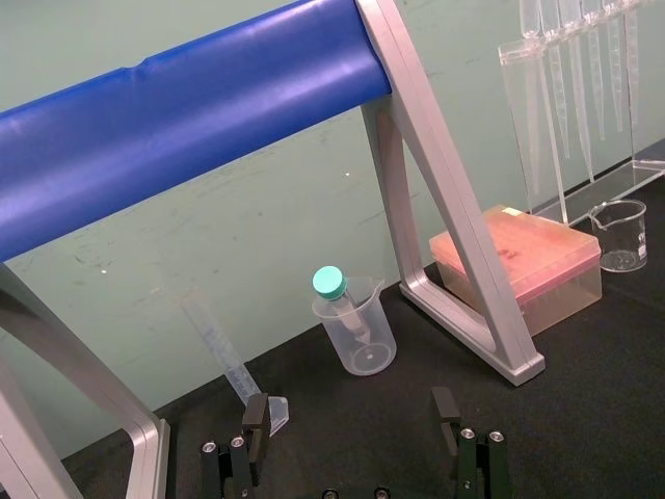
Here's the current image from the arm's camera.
**Is it the point at (605,373) or the point at (302,283) that's farther from the camera?**
The point at (302,283)

**Tell me which of the point at (111,265) and the point at (501,119) is more distant from the lens.**
The point at (501,119)

**Is the point at (148,381) less than 400 millimetres out from the lens? (yes/no)**
No

**Please give distance of the point at (501,119) from the point at (111,265). I need it in mm. Roughly is fine. Write numbers in words.**
Seven hundred eight millimetres

**How far away does the point at (176,316) sit from the point where this was shot in mm? Roughly is fine. Write numbers in words.**
Six hundred ninety-six millimetres

**What's the distance to the point at (361,136) from the camera position in mm? Roughly is fine. Write numbers in words.**
Six hundred seventy millimetres

